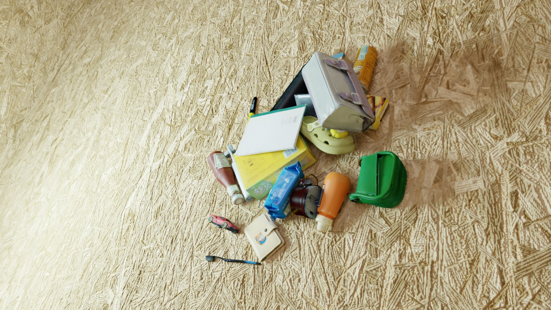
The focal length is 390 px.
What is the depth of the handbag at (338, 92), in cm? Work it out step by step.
Edges: (318, 52), (352, 131)
True size ≈ 22.4 cm
Size in pixels = sqrt((352 - 318)^2 + (131 - 52)^2) = 86 px
Depth = focal length * true size / size in pixels = 390 * 22.4 / 86 = 101.6 cm
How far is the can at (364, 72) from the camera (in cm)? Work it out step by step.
Edges: (376, 49), (364, 92)
True size ≈ 12.8 cm
Size in pixels = sqrt((376 - 364)^2 + (92 - 49)^2) = 45 px
Depth = focal length * true size / size in pixels = 390 * 12.8 / 45 = 110.9 cm
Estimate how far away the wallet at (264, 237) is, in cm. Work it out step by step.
Edges: (255, 218), (272, 253)
True size ≈ 10.3 cm
Size in pixels = sqrt((272 - 255)^2 + (253 - 218)^2) = 39 px
Depth = focal length * true size / size in pixels = 390 * 10.3 / 39 = 103.0 cm
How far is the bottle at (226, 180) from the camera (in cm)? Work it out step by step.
Edges: (213, 151), (239, 204)
True size ≈ 17.9 cm
Size in pixels = sqrt((239 - 213)^2 + (204 - 151)^2) = 59 px
Depth = focal length * true size / size in pixels = 390 * 17.9 / 59 = 118.3 cm
